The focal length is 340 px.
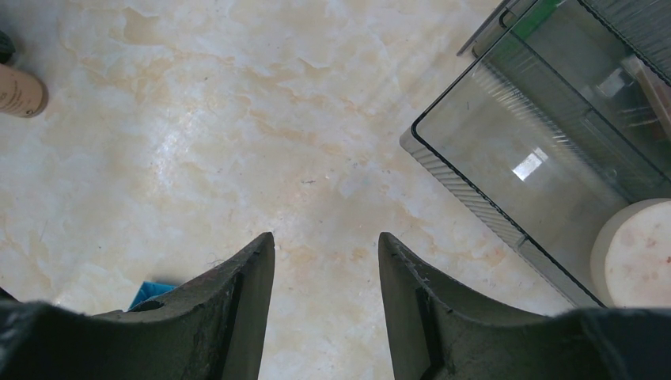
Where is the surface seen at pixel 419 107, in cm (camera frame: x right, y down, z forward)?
(6.9, -7.0, 28.2)

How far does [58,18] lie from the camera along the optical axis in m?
0.283

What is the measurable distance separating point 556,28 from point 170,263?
37.4 centimetres

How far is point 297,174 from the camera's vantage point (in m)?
0.283

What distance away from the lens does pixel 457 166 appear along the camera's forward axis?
0.283m

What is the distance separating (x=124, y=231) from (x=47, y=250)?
67 millimetres

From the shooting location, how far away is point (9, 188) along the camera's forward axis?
11.17 inches

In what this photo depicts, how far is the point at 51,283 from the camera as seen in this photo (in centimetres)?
28.4

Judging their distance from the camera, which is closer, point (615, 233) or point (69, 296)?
point (615, 233)

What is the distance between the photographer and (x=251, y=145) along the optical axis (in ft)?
0.929

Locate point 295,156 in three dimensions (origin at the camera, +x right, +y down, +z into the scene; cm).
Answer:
(-3.3, -3.0, 28.3)

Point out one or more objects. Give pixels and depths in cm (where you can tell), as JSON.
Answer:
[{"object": "clear organizer", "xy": [515, 151]}, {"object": "beige round disc", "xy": [637, 253], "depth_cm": 21.2}]

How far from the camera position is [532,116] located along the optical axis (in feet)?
0.926

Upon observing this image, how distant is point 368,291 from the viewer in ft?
0.930

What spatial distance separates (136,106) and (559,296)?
388 mm

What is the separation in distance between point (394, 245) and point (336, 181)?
16.3cm

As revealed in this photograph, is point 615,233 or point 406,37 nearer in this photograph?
point 615,233

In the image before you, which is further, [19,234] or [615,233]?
[19,234]
